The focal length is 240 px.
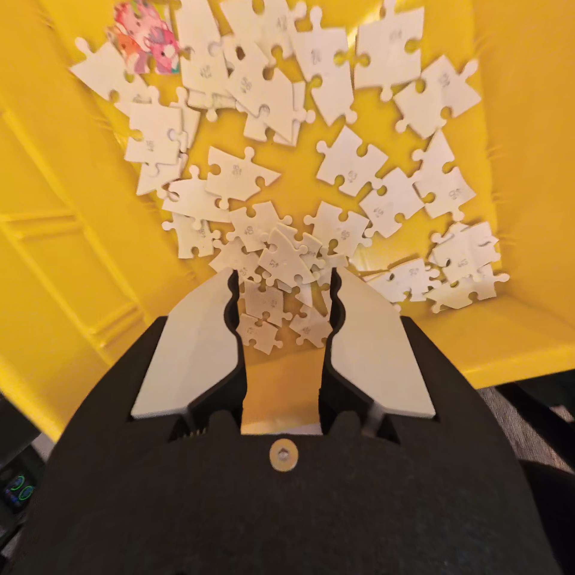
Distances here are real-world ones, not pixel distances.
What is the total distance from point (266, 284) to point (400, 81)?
12.7 centimetres

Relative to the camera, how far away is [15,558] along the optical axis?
4.0 centimetres

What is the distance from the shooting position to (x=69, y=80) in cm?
11.9

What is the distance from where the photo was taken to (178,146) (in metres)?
0.13

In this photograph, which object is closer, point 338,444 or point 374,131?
point 338,444

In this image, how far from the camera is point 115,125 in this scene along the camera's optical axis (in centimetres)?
13.3

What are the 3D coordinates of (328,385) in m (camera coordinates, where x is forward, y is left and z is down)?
(0.072, -0.012, 0.029)

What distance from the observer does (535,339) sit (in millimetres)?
119

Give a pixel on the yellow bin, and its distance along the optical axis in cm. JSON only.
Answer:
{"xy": [62, 280], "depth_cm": 9.2}

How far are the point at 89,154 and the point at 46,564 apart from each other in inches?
5.82

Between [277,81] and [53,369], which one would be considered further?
[277,81]

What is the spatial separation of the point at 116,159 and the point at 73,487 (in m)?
0.15

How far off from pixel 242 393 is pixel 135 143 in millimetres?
141

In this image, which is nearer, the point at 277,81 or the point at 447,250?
the point at 277,81

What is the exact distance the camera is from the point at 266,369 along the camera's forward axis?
178mm

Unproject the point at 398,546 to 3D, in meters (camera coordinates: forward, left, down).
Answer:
(0.038, -0.018, 0.041)

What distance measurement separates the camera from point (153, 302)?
128mm

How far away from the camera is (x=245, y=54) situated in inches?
4.61
